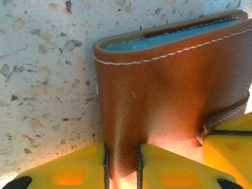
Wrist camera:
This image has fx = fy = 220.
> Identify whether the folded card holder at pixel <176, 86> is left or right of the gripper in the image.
Looks like right.
